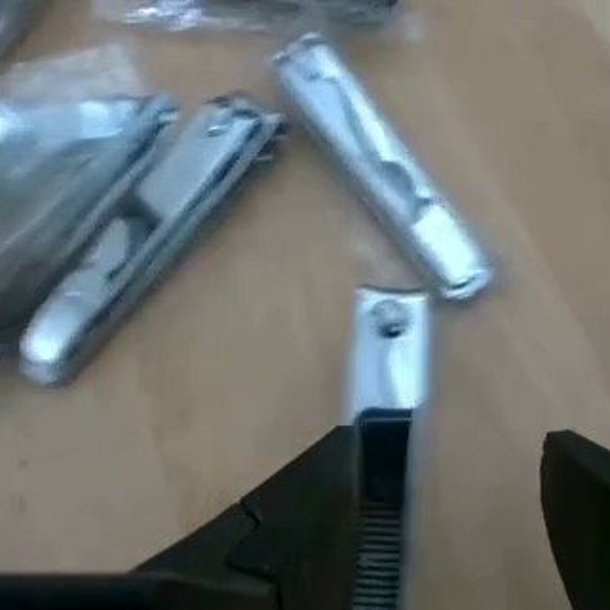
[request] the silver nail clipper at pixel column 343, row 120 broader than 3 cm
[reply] no
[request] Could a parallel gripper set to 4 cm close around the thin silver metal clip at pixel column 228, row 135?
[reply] yes
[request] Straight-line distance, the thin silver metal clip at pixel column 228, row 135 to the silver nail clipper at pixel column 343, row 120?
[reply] approximately 2.8 cm
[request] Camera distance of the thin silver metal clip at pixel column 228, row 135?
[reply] approximately 14.7 cm
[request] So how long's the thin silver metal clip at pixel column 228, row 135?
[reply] approximately 8.1 cm
